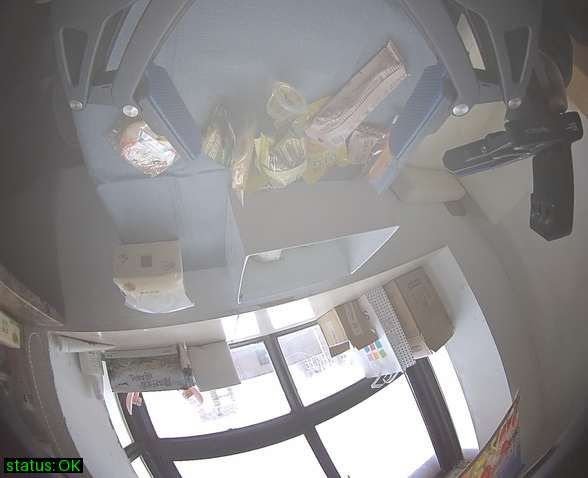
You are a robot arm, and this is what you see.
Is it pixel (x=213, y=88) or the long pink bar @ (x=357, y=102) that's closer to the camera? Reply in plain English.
Going with pixel (x=213, y=88).

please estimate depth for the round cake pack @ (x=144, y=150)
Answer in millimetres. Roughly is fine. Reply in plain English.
Roughly 202 mm from the viewpoint.

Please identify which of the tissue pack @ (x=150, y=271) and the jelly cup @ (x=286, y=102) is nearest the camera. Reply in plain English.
Closer: the jelly cup

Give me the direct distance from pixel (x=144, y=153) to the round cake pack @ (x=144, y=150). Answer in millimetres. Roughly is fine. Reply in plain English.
Around 5 mm.

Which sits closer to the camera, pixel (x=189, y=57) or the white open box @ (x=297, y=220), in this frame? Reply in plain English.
Pixel (x=189, y=57) is closer to the camera.

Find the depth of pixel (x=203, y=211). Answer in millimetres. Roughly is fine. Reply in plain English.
I'd estimate 354 mm.

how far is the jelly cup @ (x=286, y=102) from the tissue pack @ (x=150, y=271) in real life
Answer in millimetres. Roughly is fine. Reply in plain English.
The distance is about 337 mm.

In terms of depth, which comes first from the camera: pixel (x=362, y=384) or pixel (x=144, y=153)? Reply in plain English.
I'd say pixel (x=144, y=153).

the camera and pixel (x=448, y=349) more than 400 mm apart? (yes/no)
Yes.

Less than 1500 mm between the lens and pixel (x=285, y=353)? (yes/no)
Yes.

